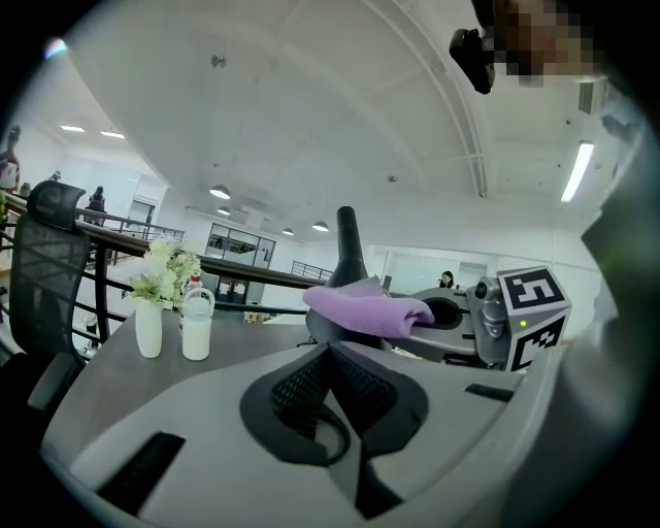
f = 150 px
[request] Compute the depth of the surface at column 316, row 285 in camera coordinates. [m]
[reply] 1.04
[request] Depth difference? the surface at column 444, row 203 vs. the surface at column 256, row 363. [m]
[reply] 3.35
[request] From this vantage point, how far off is the surface at column 397, row 138? [m]
[reply] 2.21
[request] How far back from the lens is the surface at column 443, row 211? [m]
[reply] 3.52
[request] Calculate the distance from the surface at column 443, row 211 to the surface at column 444, row 203. [m]
[reply] 0.22
[request] I'd like to know the distance between the surface at column 250, row 374 and the surface at column 316, row 285. [m]
[reply] 0.98
[request] how far away is the surface at column 325, row 167 from the camera in this shot
[m]
[reply] 3.43
